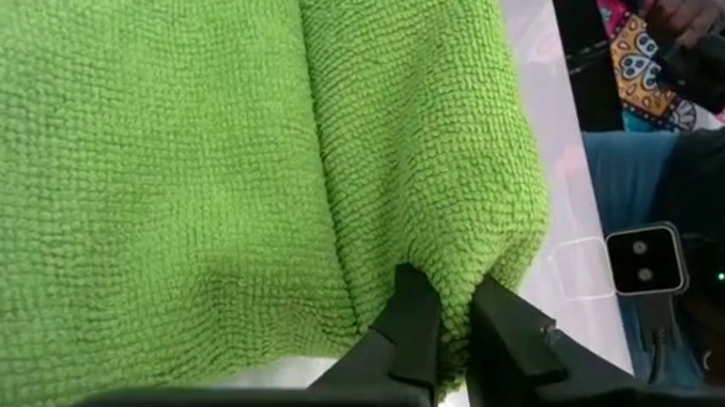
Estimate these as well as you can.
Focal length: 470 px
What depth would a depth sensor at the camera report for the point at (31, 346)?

90 mm or so.

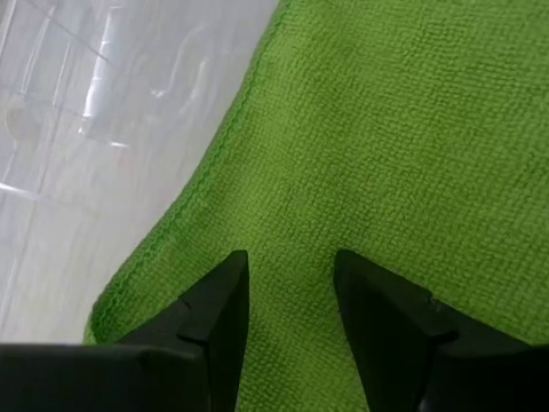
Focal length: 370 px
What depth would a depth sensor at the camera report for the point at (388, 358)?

74 mm or so.

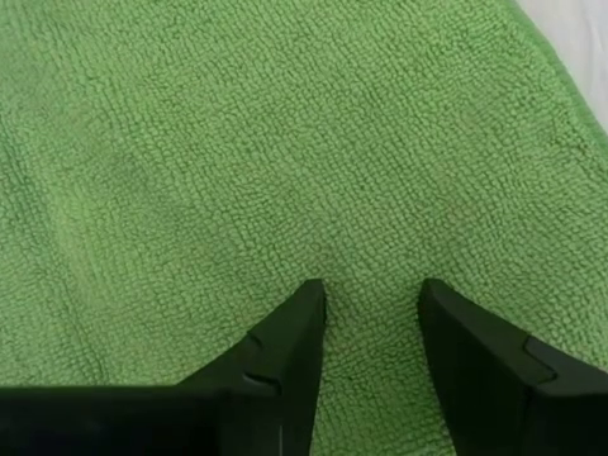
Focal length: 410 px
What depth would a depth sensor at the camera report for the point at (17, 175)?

132 mm or so.

